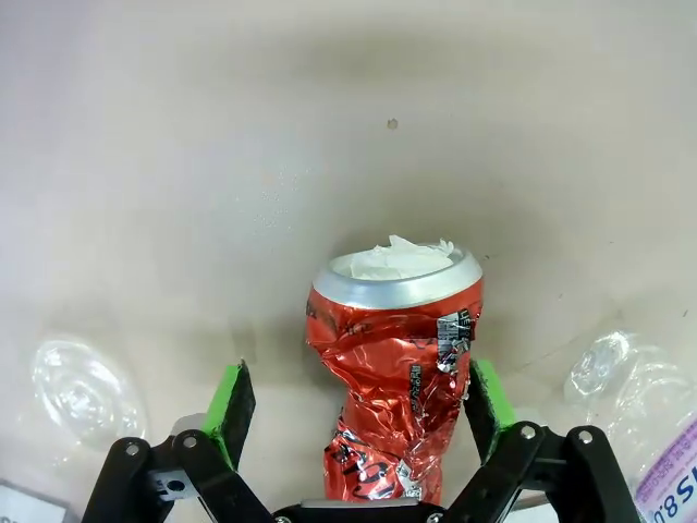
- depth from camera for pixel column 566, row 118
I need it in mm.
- 130 millimetres.
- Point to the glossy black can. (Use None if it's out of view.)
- None
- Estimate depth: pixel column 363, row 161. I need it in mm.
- 135 millimetres.
